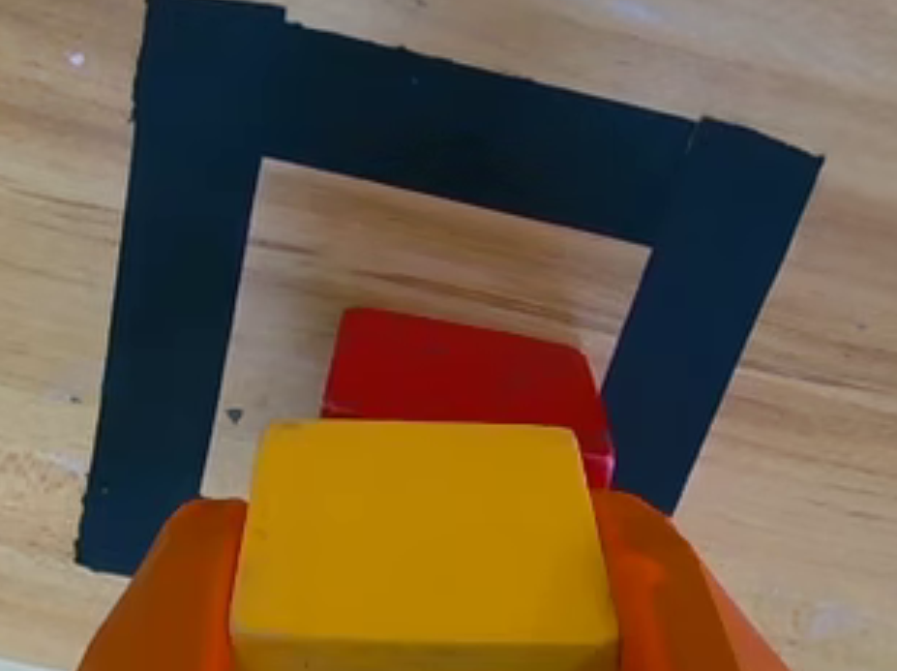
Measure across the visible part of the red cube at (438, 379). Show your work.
Real size ≈ 4.1 cm
Endpoints: (335, 352), (608, 423)
Apparent size = sqrt((608 - 335)^2 + (423 - 352)^2) = 282 px
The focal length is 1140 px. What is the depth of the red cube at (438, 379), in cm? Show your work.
Distance = focal length * real size / apparent size = 1140 * 4.1 / 282 = 16.6 cm
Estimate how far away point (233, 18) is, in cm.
16.6
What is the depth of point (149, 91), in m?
0.17
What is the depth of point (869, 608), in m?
0.21
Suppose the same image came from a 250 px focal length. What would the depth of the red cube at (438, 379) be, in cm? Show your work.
Distance = focal length * real size / apparent size = 250 * 4.1 / 282 = 3.6 cm
